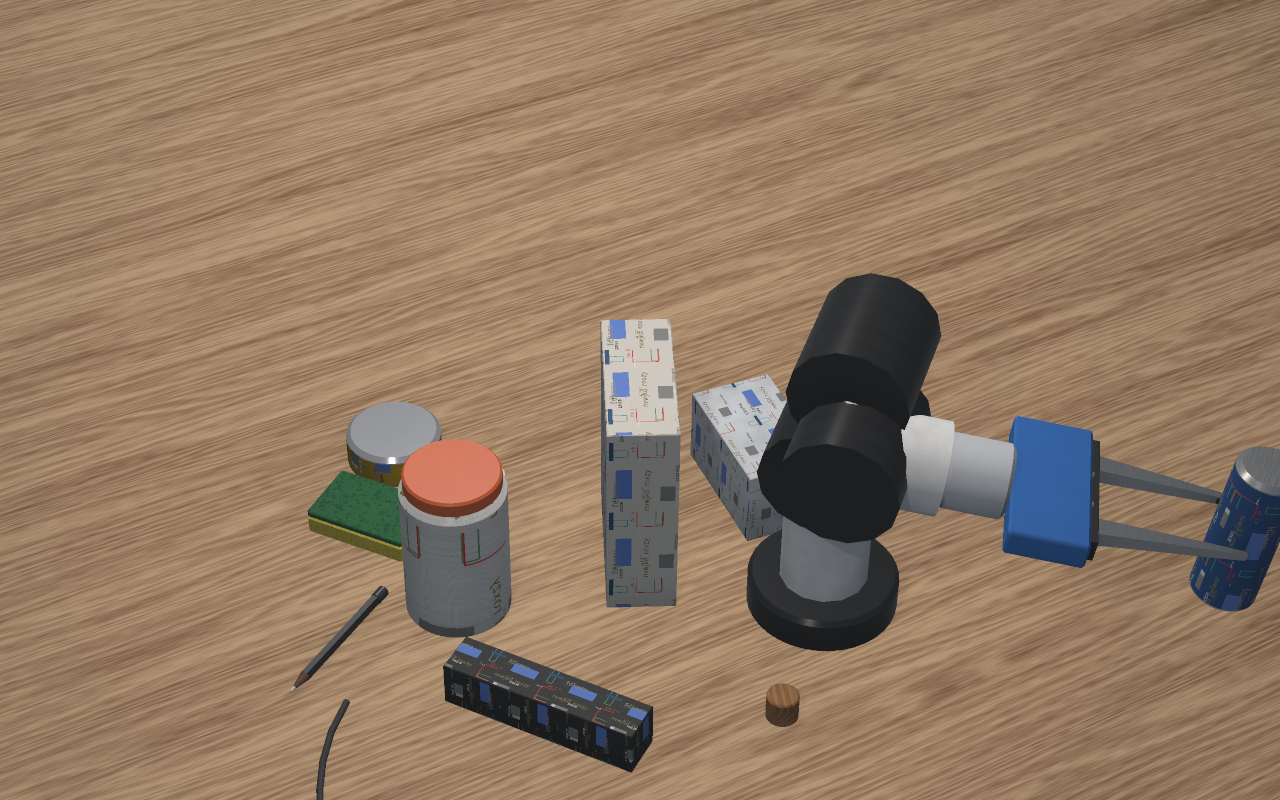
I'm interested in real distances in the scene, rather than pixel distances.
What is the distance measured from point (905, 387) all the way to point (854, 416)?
4.4 cm

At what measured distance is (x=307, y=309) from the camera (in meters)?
2.370

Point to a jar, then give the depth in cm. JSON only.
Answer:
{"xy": [455, 538], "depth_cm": 195.1}

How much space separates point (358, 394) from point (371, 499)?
176 millimetres

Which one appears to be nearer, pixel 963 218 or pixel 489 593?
pixel 489 593

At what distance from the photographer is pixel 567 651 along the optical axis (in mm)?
2020

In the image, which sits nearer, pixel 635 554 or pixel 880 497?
pixel 880 497

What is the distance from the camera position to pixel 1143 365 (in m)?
2.315

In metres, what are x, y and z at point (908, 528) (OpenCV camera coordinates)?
(0.235, 0.113, 2.138)

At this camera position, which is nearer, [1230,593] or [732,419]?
[1230,593]

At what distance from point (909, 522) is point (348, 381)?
21.43 inches

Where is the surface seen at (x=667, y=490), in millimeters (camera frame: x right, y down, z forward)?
(22, 73, 1976)

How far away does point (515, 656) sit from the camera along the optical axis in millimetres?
1957

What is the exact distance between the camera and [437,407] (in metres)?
2.258

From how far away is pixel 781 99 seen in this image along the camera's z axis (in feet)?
8.738

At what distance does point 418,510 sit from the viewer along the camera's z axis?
1949 mm

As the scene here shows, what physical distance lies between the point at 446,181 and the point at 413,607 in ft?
2.134

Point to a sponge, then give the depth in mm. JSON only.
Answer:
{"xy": [359, 515], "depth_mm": 2109}

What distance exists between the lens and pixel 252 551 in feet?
6.917
